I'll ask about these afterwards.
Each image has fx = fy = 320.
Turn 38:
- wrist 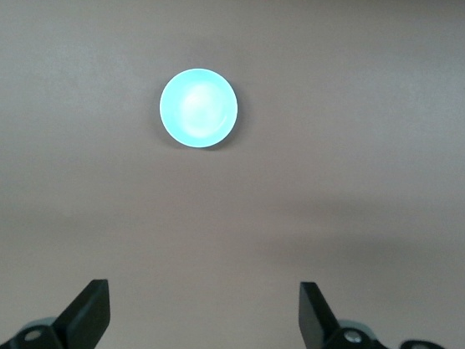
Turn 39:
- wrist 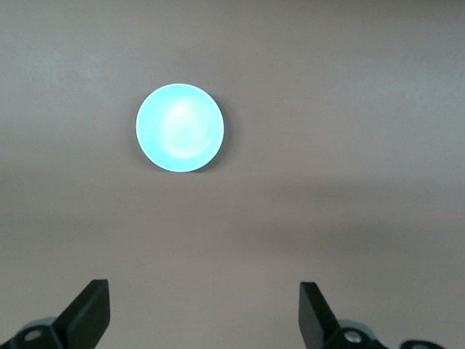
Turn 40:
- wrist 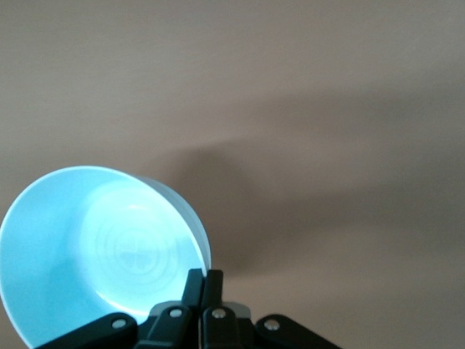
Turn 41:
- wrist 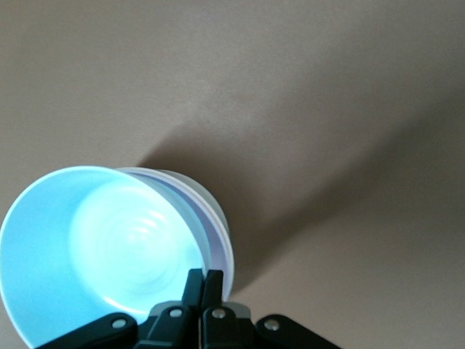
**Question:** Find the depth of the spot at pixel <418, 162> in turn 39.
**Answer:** It's 49.4 cm away.

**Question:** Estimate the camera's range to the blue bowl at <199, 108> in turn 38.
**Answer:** Estimated at 52.8 cm.

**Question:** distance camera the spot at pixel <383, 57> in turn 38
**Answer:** I'd estimate 52.6 cm.

